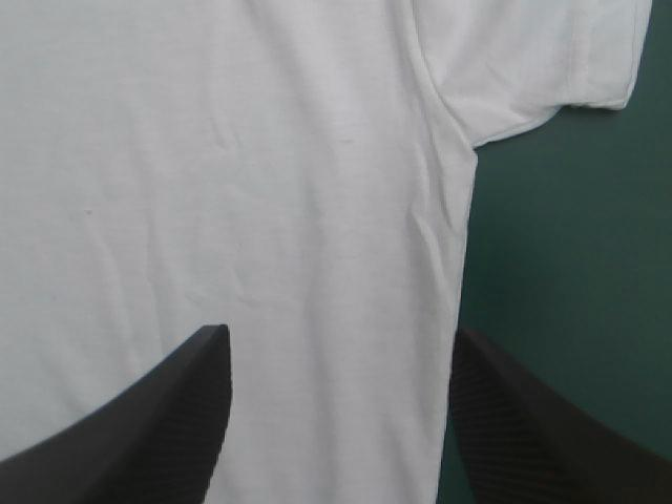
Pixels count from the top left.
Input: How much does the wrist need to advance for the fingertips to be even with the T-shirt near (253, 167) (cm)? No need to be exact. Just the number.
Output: 15
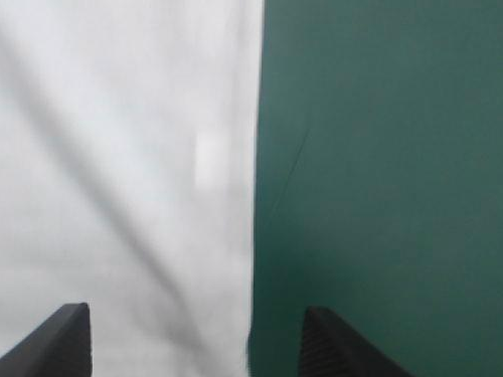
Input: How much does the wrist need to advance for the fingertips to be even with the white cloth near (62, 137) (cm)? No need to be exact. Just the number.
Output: 9
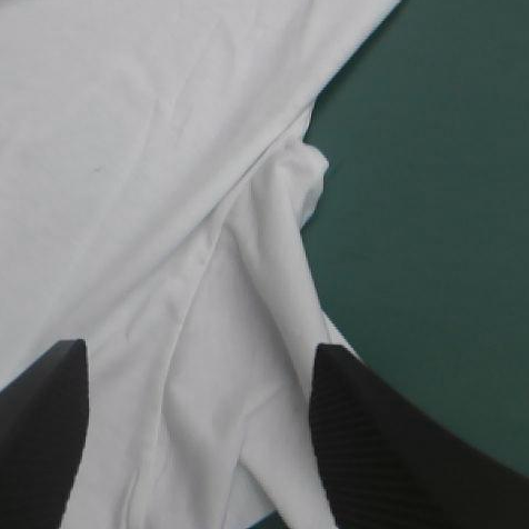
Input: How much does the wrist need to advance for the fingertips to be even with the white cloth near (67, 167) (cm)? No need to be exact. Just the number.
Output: 20
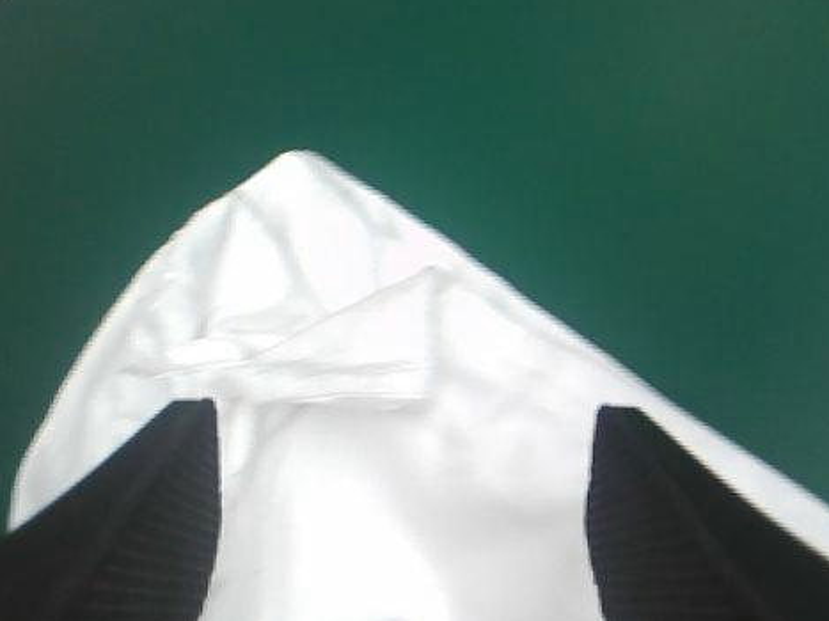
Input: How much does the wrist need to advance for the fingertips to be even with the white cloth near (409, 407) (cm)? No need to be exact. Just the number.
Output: 16
